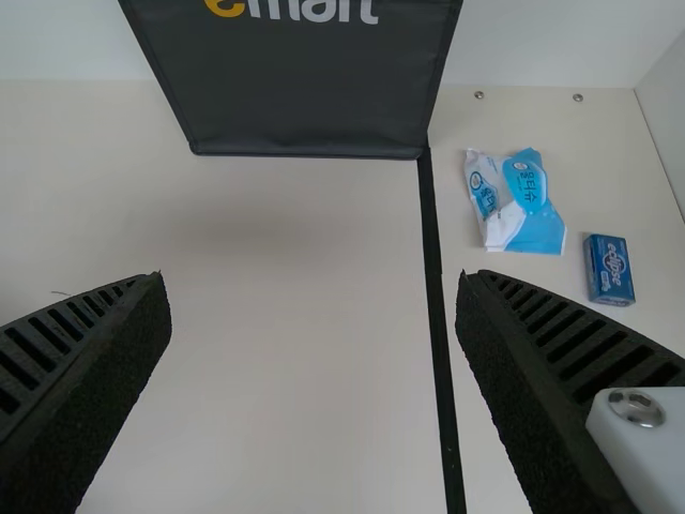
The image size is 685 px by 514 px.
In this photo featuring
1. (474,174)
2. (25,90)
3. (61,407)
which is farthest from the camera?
(25,90)

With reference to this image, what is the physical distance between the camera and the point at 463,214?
50.3 cm

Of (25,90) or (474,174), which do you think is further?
(25,90)

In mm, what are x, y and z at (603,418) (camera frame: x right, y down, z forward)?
(38, 24, 61)

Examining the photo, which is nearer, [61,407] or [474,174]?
[61,407]

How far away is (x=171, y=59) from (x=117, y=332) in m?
0.400

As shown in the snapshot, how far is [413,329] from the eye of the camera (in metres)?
0.442

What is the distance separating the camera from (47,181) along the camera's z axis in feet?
1.678

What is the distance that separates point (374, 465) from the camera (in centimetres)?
38.6

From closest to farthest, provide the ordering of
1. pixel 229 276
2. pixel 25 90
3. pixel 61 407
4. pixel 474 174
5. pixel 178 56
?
pixel 61 407 < pixel 178 56 < pixel 229 276 < pixel 474 174 < pixel 25 90

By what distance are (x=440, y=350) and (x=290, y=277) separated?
0.177m

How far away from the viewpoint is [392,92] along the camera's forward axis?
1.455 ft

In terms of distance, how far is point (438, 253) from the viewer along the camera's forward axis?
48.1cm

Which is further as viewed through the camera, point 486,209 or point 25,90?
point 25,90

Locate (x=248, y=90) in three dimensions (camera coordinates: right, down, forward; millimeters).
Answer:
(-100, -176, 443)

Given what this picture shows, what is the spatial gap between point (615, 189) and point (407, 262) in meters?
0.293

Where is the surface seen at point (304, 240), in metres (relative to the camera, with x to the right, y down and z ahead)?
(-0.045, -0.018, 0.483)

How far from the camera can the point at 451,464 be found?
0.388m

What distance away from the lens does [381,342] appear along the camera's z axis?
436mm

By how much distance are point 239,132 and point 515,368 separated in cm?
48.5

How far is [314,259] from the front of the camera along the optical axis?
1.553 ft

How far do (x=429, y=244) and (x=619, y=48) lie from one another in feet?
1.228

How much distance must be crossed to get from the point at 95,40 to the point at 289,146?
28.6cm
